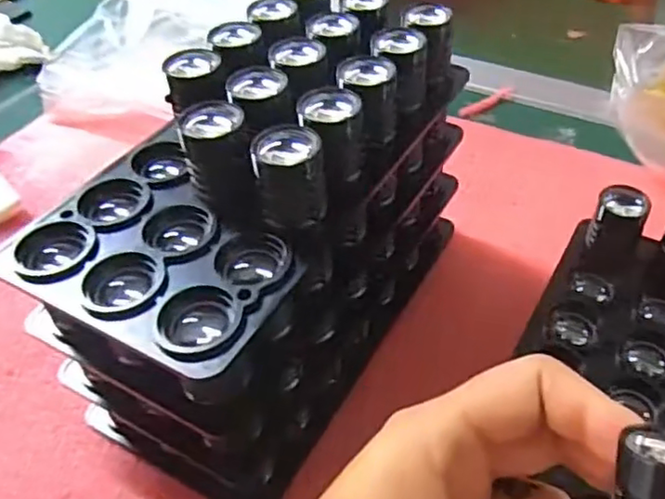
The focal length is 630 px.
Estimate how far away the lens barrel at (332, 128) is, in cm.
23.3
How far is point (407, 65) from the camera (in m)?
0.25
